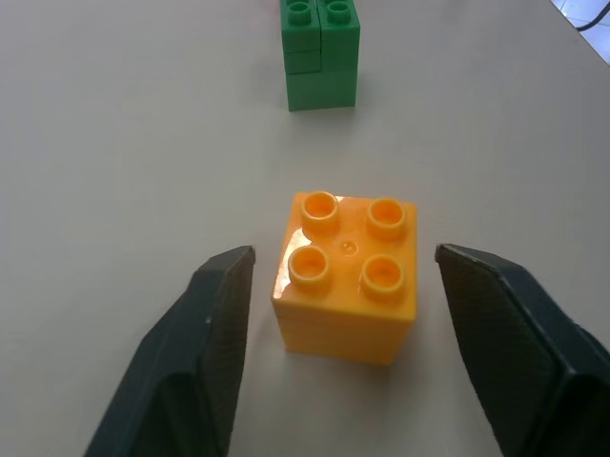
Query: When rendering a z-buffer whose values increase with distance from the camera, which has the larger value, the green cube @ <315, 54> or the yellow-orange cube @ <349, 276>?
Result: The green cube.
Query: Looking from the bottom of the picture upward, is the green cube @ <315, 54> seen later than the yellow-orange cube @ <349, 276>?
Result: Yes.
